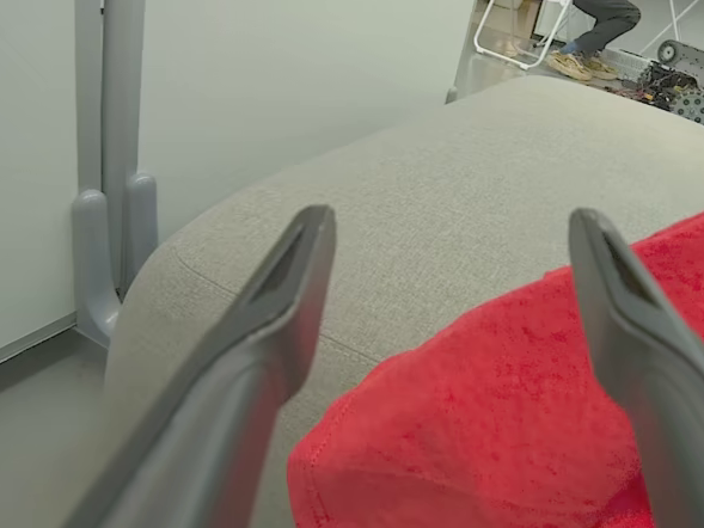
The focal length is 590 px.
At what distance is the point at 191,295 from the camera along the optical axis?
449 millimetres

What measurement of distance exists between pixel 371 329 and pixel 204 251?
15.0cm

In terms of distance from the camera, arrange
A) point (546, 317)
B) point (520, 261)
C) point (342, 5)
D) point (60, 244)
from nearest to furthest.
point (546, 317), point (520, 261), point (60, 244), point (342, 5)

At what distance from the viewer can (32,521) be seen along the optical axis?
2.056ft

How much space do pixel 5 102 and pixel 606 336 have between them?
0.634 m

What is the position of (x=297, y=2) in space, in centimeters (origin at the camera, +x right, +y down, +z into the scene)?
(-8.1, -38.8, 84.7)

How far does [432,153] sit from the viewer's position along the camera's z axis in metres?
0.625

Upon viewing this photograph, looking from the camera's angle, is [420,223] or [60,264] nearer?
[420,223]

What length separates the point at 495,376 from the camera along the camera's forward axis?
17.2 centimetres

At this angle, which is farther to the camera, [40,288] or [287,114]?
[287,114]

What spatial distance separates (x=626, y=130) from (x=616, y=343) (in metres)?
0.897

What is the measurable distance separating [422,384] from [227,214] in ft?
1.162

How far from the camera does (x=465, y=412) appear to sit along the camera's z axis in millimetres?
175

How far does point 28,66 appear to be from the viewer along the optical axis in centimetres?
57.8

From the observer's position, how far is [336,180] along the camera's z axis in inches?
21.55

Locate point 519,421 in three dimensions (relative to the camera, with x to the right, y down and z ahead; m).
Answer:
(0.048, 0.044, 0.166)

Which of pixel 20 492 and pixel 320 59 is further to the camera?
pixel 320 59

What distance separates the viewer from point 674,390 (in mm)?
67

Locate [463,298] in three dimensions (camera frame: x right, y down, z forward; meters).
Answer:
(0.082, 0.024, 0.421)

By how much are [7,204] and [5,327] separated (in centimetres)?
14.8

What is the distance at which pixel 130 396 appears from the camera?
0.485m

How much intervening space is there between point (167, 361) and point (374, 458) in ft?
0.964

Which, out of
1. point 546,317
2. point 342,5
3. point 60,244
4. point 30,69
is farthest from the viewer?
point 342,5
